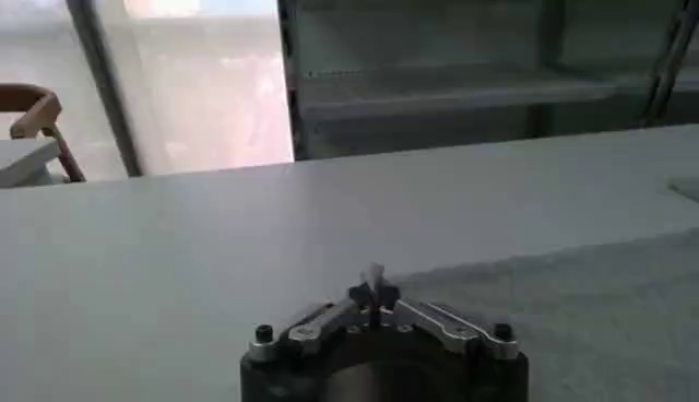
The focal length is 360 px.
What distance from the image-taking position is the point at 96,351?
0.196m

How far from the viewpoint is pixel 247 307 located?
22.1 centimetres

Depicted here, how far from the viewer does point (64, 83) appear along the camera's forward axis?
134.5 centimetres

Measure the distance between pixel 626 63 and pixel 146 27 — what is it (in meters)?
1.550

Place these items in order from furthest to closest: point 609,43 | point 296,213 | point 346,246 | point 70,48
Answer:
point 70,48, point 609,43, point 296,213, point 346,246

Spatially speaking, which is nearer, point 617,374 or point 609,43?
point 617,374

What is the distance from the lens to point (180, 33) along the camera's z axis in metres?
1.296

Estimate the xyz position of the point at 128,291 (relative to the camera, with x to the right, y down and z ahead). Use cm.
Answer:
(-14.7, 5.7, 23.7)

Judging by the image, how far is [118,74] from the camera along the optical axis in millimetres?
1351

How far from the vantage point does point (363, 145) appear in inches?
52.97

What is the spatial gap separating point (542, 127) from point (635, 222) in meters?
1.211

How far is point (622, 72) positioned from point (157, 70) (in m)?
1.542

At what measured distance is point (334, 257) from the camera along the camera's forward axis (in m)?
0.262

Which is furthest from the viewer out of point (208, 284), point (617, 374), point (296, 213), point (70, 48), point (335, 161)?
point (70, 48)

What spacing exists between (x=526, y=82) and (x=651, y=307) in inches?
40.63

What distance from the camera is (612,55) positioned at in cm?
103.8

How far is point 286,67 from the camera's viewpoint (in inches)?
46.65

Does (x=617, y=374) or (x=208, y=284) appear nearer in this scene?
(x=617, y=374)

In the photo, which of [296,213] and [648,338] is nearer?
[648,338]

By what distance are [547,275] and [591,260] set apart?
0.132 feet

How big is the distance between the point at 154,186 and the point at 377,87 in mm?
797

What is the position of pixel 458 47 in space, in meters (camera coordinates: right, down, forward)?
(0.381, -0.559, 1.270)

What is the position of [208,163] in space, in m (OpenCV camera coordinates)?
(-0.606, -0.180, 1.528)
